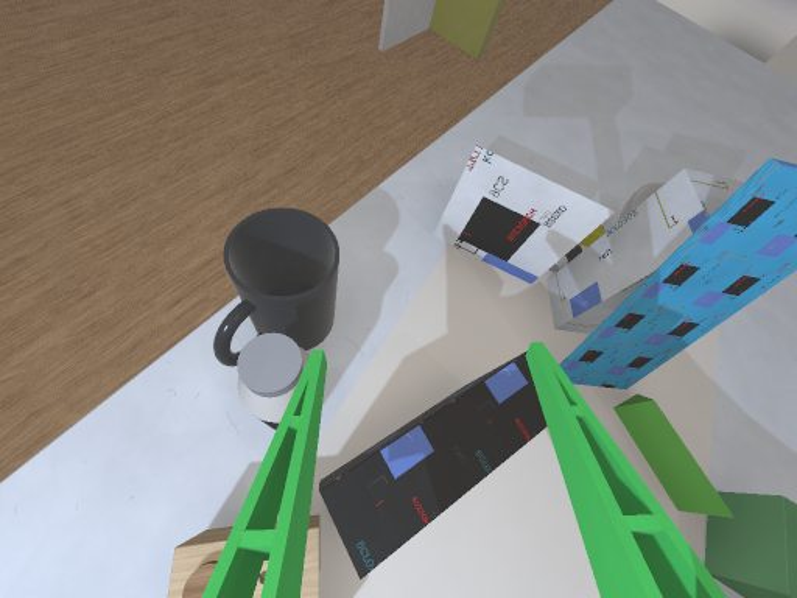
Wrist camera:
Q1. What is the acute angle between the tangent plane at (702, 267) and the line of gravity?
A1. Approx. 17°.

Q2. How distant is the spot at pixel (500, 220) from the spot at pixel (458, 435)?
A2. Approx. 9 in.

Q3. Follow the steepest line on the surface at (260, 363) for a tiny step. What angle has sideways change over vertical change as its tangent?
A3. Approx. 90°.

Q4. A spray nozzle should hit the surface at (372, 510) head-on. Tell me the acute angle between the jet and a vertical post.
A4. Approx. 0°.

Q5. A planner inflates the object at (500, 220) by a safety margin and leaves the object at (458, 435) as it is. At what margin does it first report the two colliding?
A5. Approx. 6 in.

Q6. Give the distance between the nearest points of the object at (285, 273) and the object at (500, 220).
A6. Approx. 6 in.

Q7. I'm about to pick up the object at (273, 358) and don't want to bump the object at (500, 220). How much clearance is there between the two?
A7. Approx. 8 in.

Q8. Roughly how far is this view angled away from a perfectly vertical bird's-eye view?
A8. Approx. 29°.

